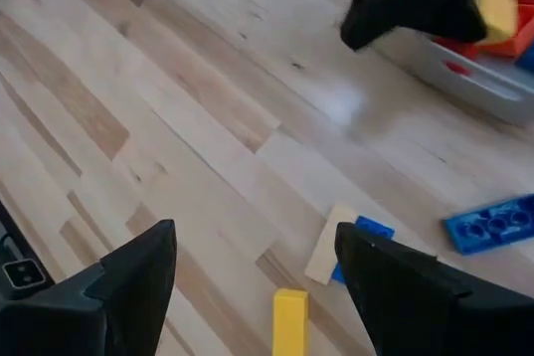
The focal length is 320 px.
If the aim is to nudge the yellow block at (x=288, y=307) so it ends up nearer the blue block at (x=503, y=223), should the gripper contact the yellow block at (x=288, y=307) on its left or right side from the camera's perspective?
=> left
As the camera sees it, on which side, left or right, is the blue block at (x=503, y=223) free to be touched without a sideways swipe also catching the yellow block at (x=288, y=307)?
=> right
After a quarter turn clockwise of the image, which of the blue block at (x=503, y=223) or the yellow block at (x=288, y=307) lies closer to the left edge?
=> the yellow block
